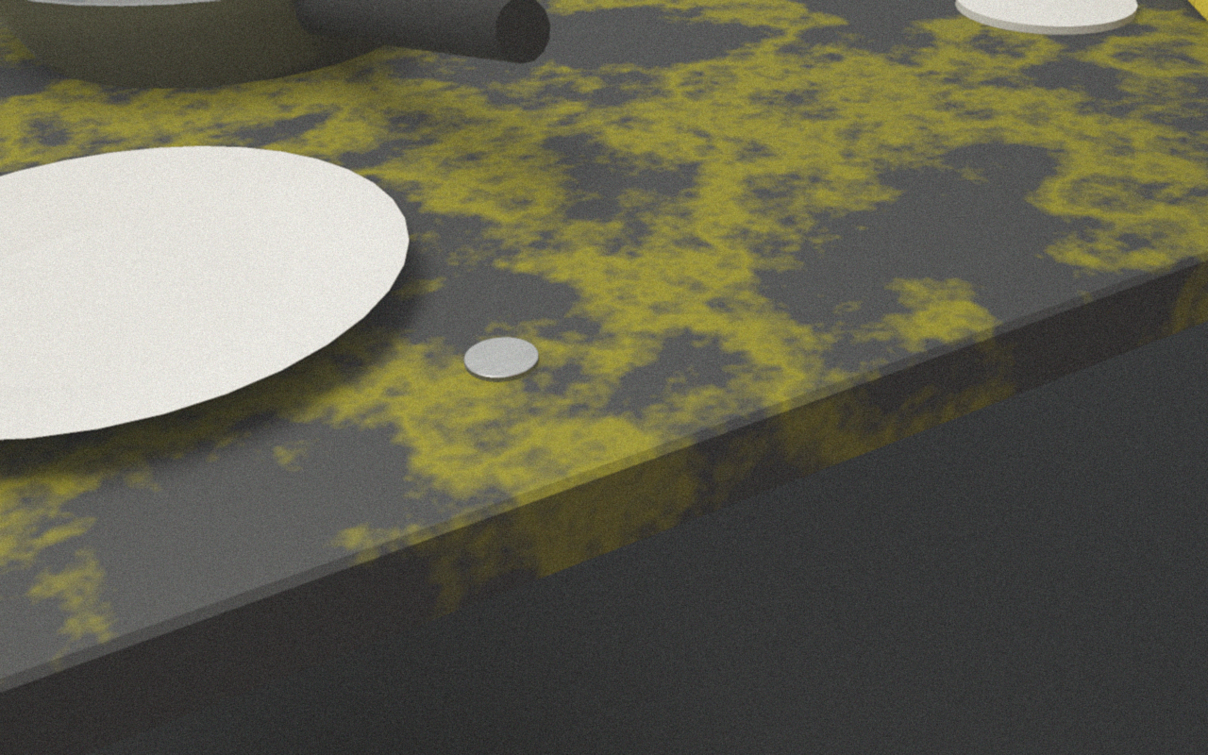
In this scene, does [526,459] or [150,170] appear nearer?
[526,459]

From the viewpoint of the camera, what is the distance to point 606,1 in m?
0.67

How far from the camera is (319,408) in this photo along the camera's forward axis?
358mm

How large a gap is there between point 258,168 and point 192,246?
47mm

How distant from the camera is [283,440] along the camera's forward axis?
1.132 feet

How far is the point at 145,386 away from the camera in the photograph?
349 mm

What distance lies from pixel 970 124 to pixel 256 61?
0.31m

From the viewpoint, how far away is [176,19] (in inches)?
21.37

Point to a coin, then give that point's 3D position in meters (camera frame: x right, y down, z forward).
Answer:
(501, 360), at (-0.030, -0.005, 0.373)

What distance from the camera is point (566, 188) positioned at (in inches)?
18.78

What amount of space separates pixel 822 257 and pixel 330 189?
0.569ft

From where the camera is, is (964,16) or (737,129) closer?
(737,129)

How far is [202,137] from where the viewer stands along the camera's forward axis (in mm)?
529

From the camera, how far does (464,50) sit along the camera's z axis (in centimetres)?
44.9

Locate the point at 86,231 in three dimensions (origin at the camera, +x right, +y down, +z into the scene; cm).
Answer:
(-18.2, -5.1, 44.8)

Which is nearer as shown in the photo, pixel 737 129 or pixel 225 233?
pixel 225 233

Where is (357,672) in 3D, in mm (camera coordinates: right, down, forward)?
(-288, 345, 1488)

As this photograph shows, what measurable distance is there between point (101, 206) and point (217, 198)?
1.62 inches
